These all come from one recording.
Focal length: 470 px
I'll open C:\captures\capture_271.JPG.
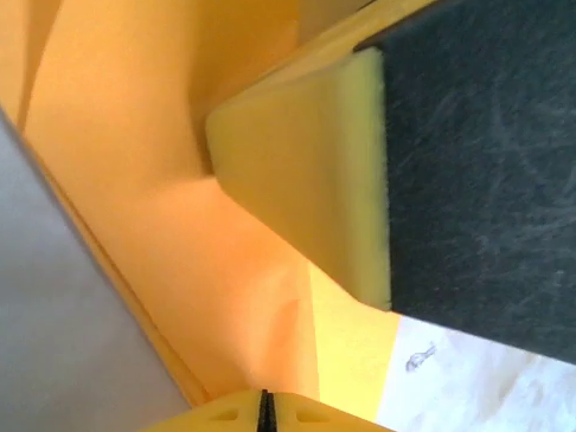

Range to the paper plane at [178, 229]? About 8.6 centimetres from the camera.
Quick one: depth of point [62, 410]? The depth is 7.6 centimetres.
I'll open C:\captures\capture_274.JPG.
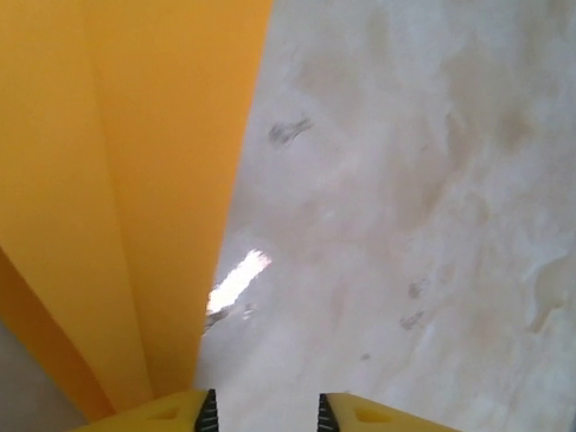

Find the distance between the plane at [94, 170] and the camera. The plane at [94, 170] sits about 8.9 centimetres away.
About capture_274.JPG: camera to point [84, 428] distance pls 6.9 centimetres from the camera.
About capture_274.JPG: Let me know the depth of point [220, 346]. 10.8 centimetres, roughly.
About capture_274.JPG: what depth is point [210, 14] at 10.6 centimetres, roughly.
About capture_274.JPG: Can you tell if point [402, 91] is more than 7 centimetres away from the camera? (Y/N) Y
